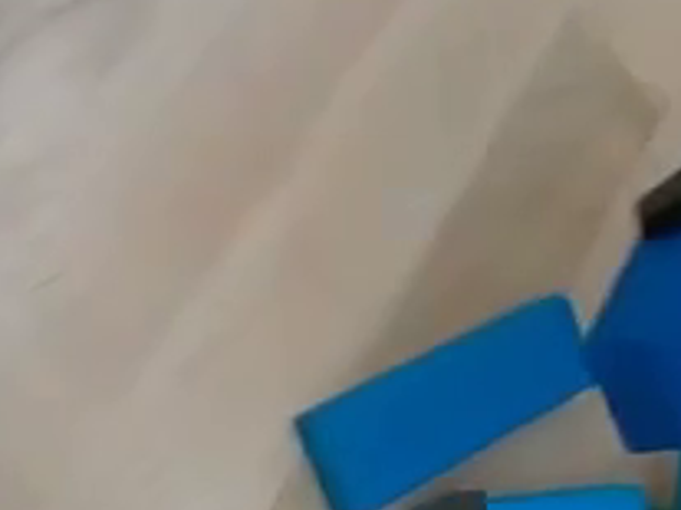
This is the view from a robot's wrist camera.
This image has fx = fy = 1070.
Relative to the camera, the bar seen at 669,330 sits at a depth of 20.1 cm.
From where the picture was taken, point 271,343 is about 27.6 cm away.
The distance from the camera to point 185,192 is 27.2 cm.
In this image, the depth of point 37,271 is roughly 25.2 cm.
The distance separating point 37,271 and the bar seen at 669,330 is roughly 14.1 cm.
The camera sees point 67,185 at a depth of 25.9 cm.
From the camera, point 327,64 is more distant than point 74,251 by 4.0 cm.
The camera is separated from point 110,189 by 26.3 cm.
